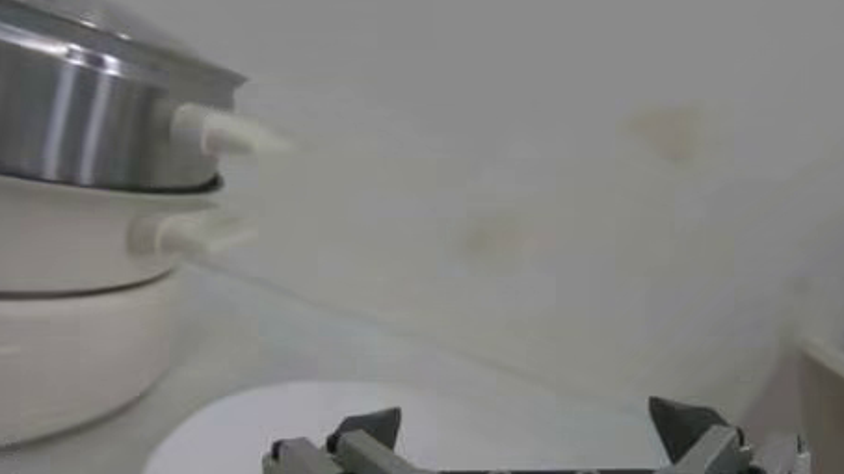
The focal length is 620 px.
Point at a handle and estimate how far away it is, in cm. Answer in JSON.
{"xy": [218, 132], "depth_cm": 32.8}
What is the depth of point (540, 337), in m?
0.71
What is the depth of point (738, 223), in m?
0.70
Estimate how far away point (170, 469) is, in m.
0.31
